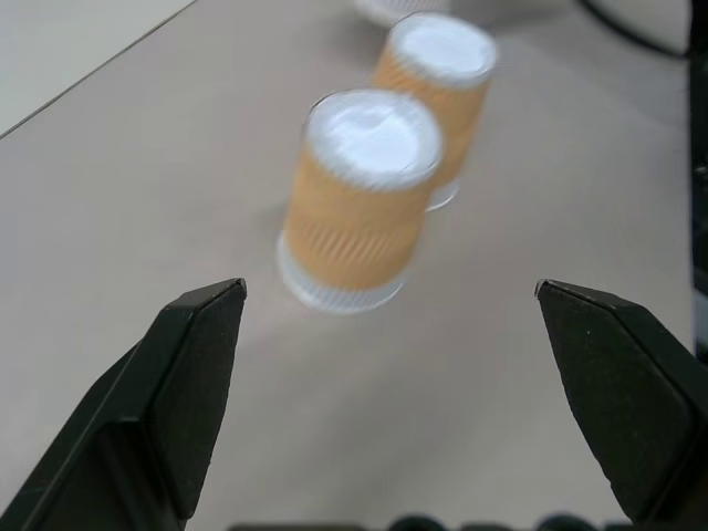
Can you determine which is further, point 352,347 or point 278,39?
point 278,39

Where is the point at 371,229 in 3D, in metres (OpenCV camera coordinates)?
(0.007, -0.016, 0.184)

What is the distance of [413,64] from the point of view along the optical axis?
201mm

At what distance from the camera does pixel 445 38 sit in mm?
205

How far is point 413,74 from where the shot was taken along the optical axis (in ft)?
0.666

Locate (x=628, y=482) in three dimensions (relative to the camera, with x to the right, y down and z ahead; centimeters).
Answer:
(4.5, 3.5, 7.0)

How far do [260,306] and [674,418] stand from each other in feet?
0.586

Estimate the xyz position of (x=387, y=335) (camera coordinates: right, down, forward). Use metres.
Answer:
(0.017, 0.034, 0.216)

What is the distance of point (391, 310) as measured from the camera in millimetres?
223

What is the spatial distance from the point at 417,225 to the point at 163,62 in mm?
215

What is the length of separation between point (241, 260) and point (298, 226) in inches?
1.74

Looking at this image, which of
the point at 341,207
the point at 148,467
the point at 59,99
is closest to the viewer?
the point at 148,467

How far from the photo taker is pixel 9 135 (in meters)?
0.241

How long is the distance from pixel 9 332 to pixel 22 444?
0.050 m

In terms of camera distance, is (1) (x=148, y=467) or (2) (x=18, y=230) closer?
(1) (x=148, y=467)

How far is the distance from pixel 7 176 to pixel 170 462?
239mm

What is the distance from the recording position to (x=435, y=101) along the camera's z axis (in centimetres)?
20.8

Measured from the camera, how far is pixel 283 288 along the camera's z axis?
0.725 feet

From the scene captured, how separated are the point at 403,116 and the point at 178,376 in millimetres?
144

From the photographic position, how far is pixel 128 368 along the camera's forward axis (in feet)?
0.211

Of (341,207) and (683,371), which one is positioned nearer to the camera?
(683,371)

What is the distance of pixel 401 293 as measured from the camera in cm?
22.8

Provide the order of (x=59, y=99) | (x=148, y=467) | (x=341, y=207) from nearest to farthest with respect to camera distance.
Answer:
(x=148, y=467) < (x=341, y=207) < (x=59, y=99)
